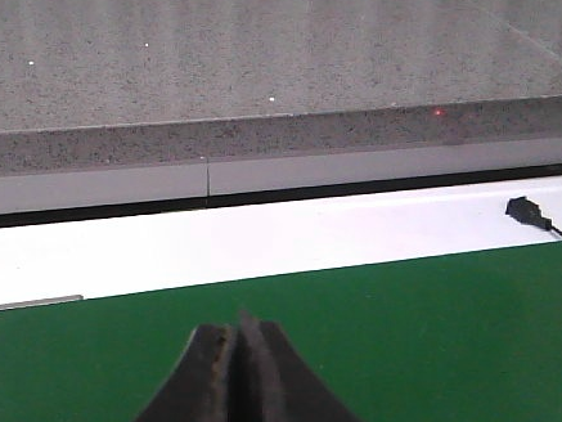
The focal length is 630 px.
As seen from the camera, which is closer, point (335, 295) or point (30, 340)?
point (30, 340)

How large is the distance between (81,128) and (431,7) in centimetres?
49.6

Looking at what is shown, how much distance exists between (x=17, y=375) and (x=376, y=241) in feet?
1.10

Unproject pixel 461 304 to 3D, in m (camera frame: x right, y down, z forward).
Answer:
(0.112, 0.059, 0.407)

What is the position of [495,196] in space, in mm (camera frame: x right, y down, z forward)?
(211, -14, 643)

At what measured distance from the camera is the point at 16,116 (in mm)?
541

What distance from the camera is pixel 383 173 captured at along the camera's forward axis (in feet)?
2.10

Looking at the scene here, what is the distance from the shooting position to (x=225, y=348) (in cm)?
10.7

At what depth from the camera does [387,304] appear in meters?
0.40

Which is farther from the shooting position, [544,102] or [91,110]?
[544,102]

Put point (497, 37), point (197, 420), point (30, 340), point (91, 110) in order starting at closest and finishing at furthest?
point (197, 420), point (30, 340), point (91, 110), point (497, 37)

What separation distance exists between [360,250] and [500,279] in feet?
0.51

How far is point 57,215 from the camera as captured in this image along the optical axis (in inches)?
22.99

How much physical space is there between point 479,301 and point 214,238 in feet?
0.81

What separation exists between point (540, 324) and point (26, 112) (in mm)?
440

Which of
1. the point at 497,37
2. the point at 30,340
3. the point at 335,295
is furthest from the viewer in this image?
the point at 497,37

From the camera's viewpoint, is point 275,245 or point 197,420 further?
point 275,245

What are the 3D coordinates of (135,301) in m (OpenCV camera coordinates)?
(-0.092, 0.058, 0.394)

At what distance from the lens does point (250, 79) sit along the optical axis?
624 mm

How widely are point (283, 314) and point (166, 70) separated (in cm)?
34.0

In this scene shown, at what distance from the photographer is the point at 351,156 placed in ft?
2.03

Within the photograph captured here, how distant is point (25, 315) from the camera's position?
37.9cm

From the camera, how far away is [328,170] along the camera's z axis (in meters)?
0.62
